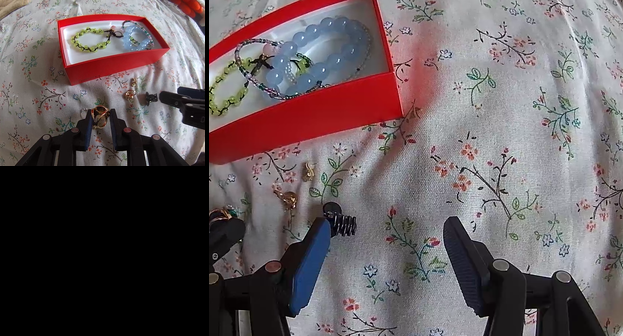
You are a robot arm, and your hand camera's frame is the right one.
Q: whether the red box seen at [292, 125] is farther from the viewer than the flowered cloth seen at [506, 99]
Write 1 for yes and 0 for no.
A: 0
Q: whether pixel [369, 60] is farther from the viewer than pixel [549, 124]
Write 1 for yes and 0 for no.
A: 0
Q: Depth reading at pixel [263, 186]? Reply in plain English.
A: Close to 152 millimetres.
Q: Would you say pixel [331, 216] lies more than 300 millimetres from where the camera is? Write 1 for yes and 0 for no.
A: 0
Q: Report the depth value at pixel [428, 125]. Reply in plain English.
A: Close to 150 millimetres.
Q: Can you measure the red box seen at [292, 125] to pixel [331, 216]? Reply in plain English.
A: Roughly 66 millimetres in a straight line.
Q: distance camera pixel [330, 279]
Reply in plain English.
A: Roughly 141 millimetres.
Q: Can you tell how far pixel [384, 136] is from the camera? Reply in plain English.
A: Roughly 155 millimetres from the viewpoint.
